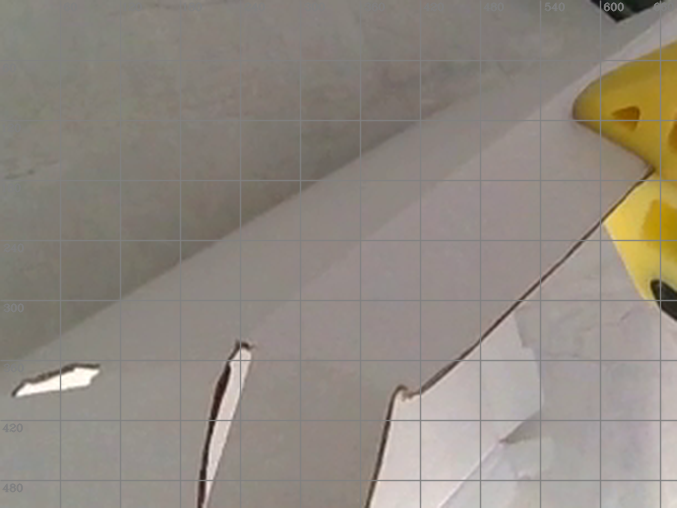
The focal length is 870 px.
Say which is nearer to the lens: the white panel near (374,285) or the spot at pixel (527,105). white panel near (374,285)
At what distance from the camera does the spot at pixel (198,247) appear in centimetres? 29.5
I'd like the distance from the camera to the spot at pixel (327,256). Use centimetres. 12.7
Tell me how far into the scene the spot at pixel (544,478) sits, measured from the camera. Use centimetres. 41.5
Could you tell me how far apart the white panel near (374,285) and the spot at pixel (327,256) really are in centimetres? 1.2
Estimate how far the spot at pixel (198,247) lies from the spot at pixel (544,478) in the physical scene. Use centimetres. 21.8
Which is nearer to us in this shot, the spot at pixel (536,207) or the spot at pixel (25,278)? spot at pixel (536,207)
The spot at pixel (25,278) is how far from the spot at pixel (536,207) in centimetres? 18.0
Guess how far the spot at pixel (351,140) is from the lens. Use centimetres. 32.3
